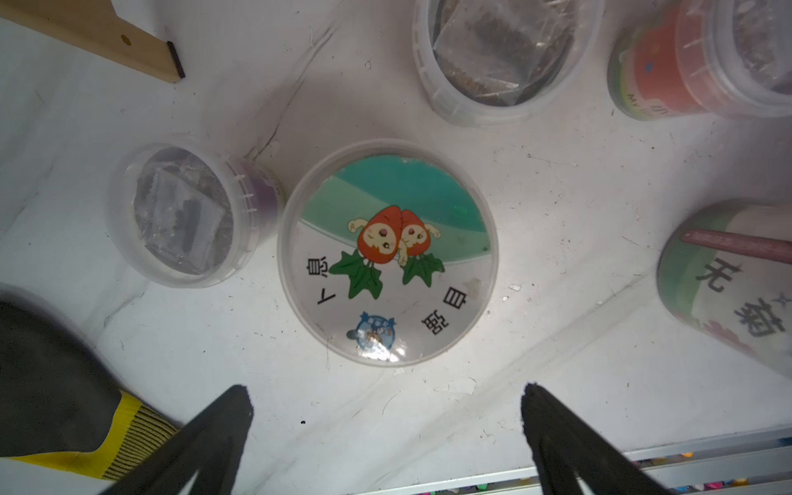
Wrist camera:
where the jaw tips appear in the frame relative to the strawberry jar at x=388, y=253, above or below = below
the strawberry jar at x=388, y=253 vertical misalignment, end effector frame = up by 4cm
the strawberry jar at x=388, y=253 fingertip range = 5cm
